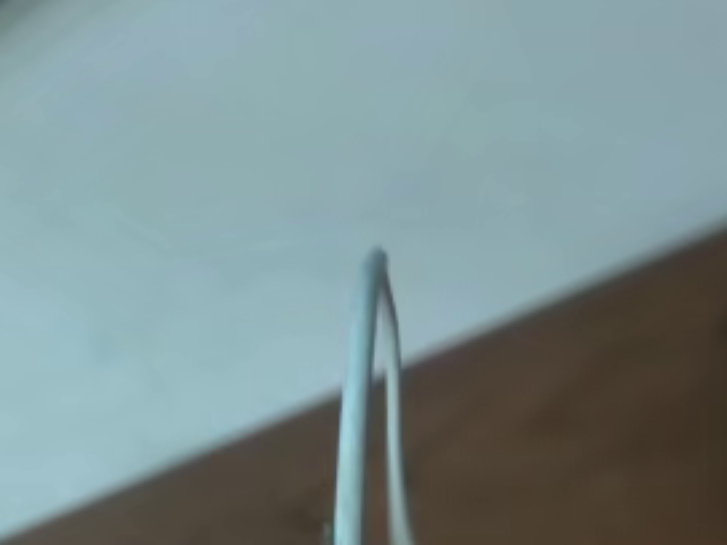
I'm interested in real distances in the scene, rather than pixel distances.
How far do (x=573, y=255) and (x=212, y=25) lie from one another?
0.969ft

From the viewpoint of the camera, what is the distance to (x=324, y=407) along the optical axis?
0.710 m

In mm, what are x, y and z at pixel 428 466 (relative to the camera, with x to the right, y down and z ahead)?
(46, 137, 608)

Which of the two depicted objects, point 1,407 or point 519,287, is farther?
point 1,407

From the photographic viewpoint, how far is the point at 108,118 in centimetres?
55.0

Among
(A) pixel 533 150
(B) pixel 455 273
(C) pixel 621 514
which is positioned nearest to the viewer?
(C) pixel 621 514

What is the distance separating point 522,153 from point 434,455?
0.217m

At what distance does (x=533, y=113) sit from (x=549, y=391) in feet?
0.612

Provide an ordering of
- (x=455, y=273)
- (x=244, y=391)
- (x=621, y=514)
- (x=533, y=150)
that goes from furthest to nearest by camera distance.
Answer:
1. (x=244, y=391)
2. (x=455, y=273)
3. (x=533, y=150)
4. (x=621, y=514)

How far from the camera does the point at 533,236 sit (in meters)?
0.617

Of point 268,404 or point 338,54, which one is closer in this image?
point 338,54

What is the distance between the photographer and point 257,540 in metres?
0.646

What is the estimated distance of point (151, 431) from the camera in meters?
0.735

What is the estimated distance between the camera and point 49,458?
0.756m

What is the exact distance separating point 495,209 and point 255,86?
0.183m

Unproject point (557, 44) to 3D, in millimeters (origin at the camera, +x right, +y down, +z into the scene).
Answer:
(114, -134, 528)

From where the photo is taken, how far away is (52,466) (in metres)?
0.765

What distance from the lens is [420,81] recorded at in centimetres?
54.1

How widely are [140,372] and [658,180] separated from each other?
1.359 feet

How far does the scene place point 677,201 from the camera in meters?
0.601

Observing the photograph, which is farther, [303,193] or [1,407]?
[1,407]

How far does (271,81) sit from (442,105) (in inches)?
4.20

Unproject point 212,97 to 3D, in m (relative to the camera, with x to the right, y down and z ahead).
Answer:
(-0.094, -0.108, 0.543)
